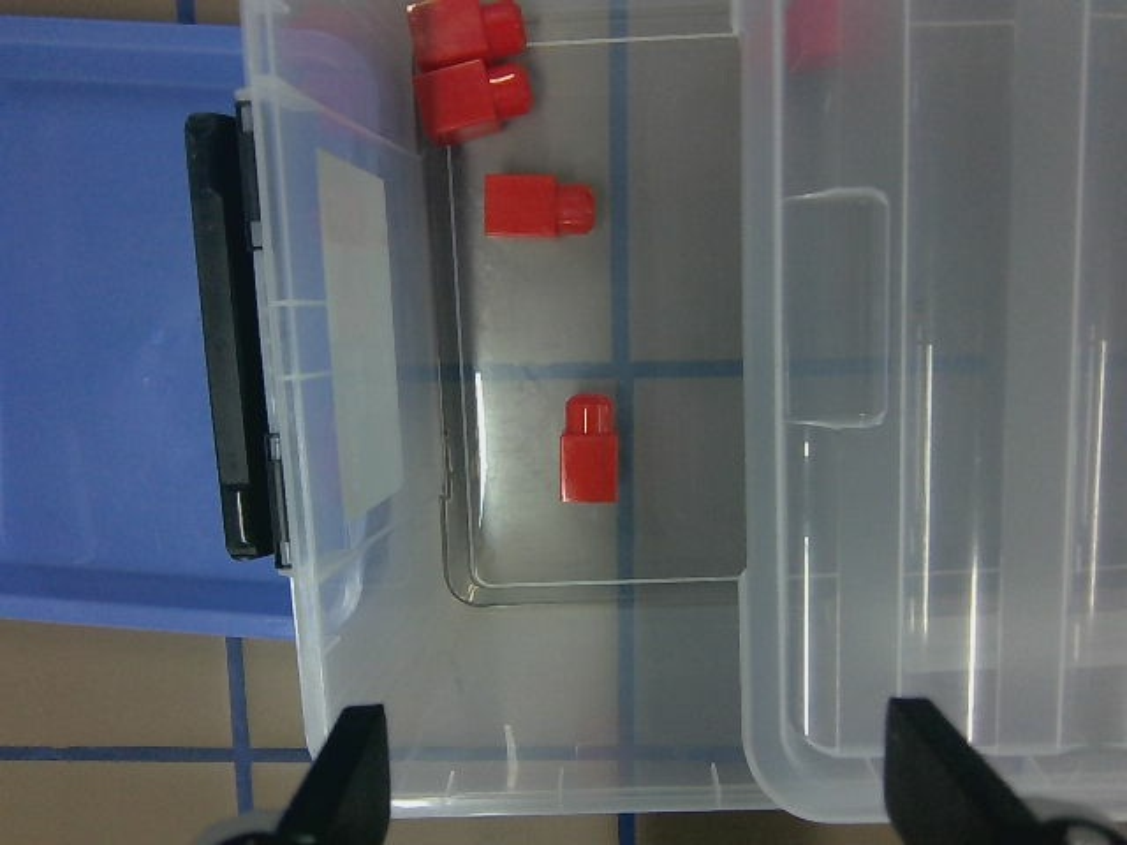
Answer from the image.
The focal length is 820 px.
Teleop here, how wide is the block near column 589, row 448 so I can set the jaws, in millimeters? About 31 millimeters.
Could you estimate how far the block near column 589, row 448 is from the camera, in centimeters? 43.5 centimeters, roughly.
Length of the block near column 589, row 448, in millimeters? Around 58 millimeters long.
